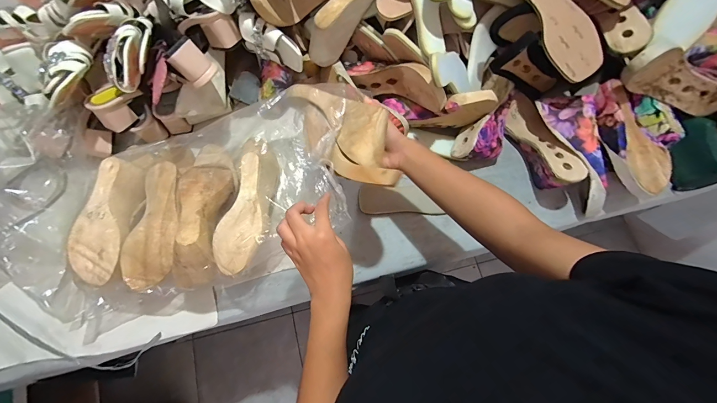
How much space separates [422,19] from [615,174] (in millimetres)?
451

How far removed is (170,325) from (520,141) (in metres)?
0.756

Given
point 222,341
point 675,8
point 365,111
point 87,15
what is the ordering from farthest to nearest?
point 222,341 → point 675,8 → point 87,15 → point 365,111

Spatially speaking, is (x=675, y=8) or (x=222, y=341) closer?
(x=675, y=8)

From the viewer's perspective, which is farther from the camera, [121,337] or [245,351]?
[245,351]

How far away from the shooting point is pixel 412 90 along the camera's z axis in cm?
59.9

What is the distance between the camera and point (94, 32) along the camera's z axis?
1.831ft

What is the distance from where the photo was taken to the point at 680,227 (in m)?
1.086

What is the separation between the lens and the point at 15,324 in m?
0.540

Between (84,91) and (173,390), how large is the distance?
1173 mm

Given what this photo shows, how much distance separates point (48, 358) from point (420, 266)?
66.0 centimetres

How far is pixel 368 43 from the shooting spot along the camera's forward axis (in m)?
0.635

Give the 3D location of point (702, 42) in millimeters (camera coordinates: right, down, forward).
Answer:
(609, -281, 548)

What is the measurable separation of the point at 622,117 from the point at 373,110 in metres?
0.467

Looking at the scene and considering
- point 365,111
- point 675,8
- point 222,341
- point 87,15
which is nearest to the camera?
point 365,111

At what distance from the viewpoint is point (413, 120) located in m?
0.633

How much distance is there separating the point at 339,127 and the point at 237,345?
1.222 metres

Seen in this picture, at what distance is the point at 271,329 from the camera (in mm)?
1396

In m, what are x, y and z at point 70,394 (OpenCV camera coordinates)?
(-0.902, 0.604, 0.971)

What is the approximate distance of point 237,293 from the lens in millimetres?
564

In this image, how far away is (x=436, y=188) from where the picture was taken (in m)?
0.455

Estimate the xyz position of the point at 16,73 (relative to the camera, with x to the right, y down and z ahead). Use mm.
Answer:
(-690, -258, 625)

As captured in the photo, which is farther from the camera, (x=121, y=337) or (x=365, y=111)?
(x=121, y=337)
